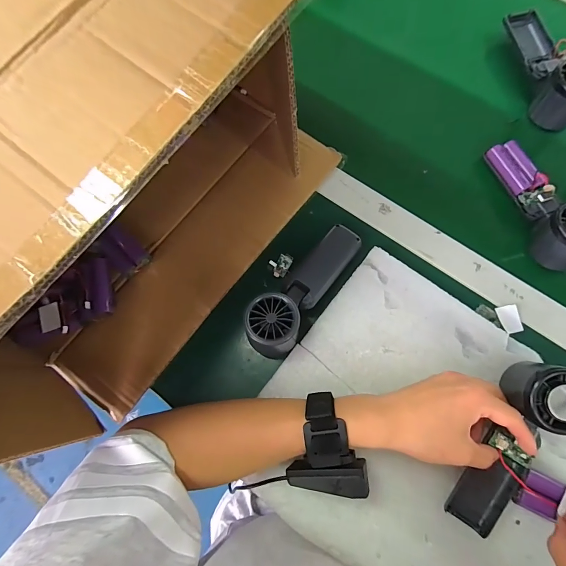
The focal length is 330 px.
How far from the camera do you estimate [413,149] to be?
468 millimetres

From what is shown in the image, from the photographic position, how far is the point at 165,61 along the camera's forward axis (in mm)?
198

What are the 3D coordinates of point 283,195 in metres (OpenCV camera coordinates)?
(0.002, -0.104, 0.403)

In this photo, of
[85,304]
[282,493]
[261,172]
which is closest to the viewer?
[282,493]

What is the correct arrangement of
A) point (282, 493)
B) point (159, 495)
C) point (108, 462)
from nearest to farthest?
point (159, 495) < point (108, 462) < point (282, 493)

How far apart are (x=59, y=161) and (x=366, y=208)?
308 millimetres

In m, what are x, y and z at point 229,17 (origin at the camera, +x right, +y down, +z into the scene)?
(-0.031, -0.155, 0.203)

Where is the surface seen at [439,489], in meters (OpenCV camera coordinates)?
(0.149, 0.197, 0.297)

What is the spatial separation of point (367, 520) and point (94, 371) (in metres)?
0.32

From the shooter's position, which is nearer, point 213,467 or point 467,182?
point 213,467

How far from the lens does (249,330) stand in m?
0.31

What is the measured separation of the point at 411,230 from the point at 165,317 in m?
0.30

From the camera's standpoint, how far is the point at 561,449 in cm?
29.4

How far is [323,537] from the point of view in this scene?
29.6 centimetres

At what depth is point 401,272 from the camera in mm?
357

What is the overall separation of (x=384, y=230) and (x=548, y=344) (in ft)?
0.70

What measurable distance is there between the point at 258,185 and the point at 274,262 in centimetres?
11.3

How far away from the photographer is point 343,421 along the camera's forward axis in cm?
26.1

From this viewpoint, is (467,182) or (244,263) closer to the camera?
(244,263)

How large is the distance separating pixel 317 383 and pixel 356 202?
219 mm

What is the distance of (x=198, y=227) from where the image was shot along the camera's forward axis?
1.319ft

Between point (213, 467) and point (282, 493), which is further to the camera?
point (282, 493)

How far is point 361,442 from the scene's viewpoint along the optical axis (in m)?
0.26
